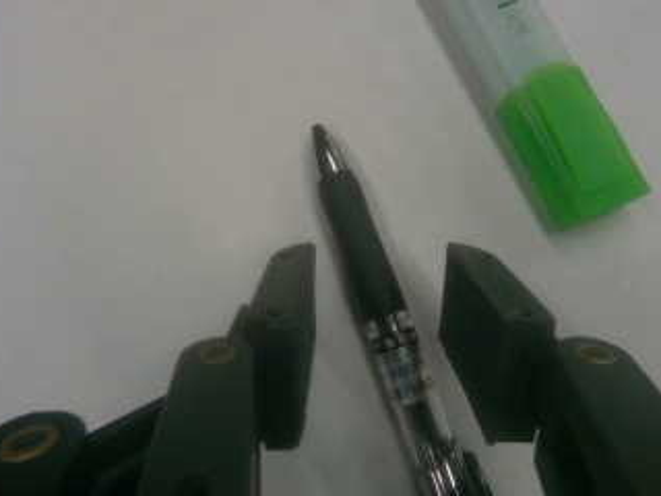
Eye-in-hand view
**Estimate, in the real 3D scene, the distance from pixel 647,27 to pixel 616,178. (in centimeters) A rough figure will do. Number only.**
6

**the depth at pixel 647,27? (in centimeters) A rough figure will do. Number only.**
14

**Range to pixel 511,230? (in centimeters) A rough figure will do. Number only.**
12

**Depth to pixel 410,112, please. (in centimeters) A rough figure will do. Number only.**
13

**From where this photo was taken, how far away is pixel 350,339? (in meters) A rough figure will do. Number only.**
0.12

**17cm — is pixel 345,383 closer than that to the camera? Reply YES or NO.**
YES.

